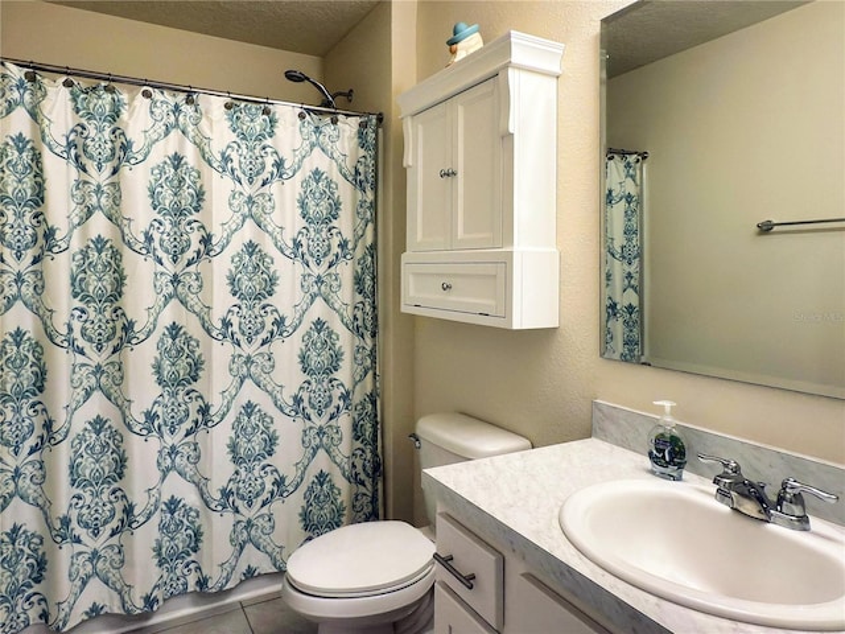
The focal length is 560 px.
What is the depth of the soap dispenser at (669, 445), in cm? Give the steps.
Opposite edges: (667, 400), (667, 478)
Actual span ≈ 16.5 cm
Span in the image = 478 − 400 = 78 px
Depth = focal length × actual span / span in the image = 560 × 16.5 / 78 = 118.5 cm
